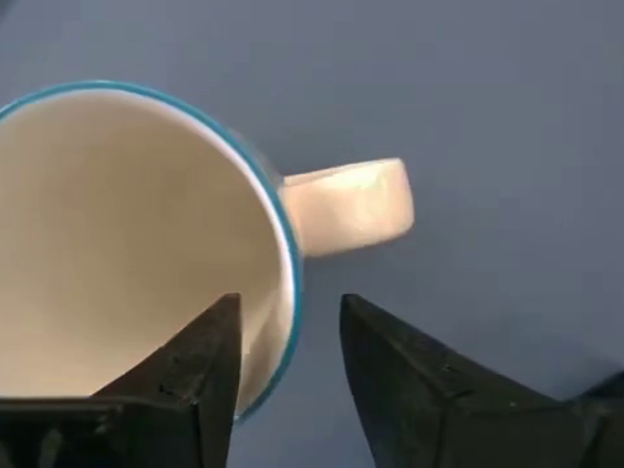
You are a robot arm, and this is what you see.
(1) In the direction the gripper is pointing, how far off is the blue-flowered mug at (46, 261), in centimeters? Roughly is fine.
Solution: The blue-flowered mug at (46, 261): 2 cm.
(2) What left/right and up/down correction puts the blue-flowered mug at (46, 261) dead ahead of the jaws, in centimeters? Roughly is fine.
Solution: It needs 7 cm left and 0 cm up.
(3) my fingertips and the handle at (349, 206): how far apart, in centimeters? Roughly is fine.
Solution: 3 cm.
